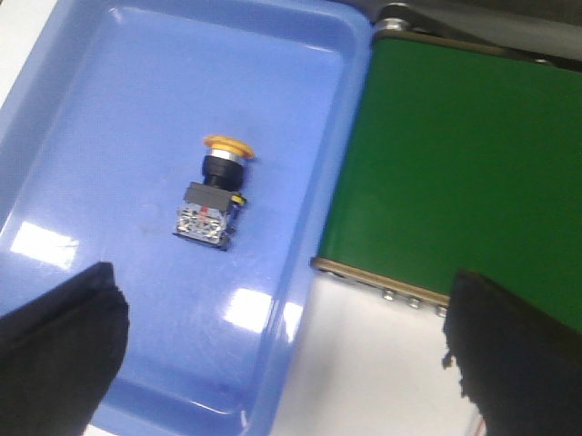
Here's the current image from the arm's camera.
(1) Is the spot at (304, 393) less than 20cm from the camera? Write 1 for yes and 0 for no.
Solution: 0
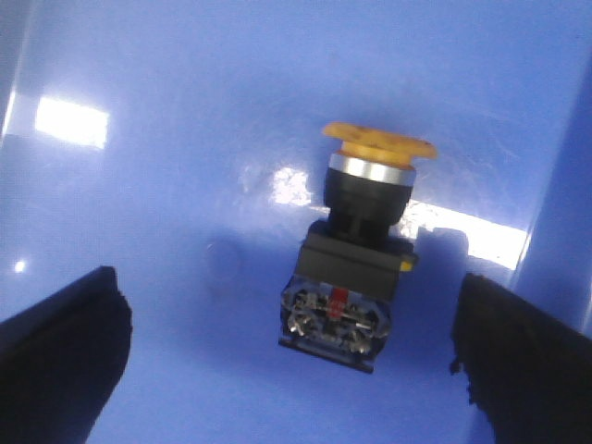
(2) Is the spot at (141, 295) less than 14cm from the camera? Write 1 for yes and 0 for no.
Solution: 0
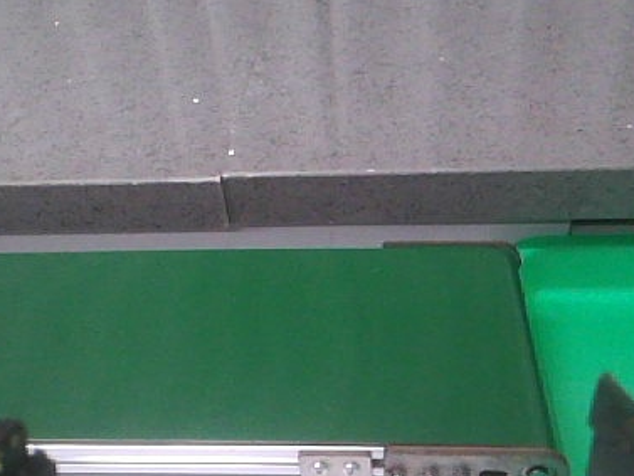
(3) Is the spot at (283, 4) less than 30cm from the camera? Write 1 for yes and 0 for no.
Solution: 0
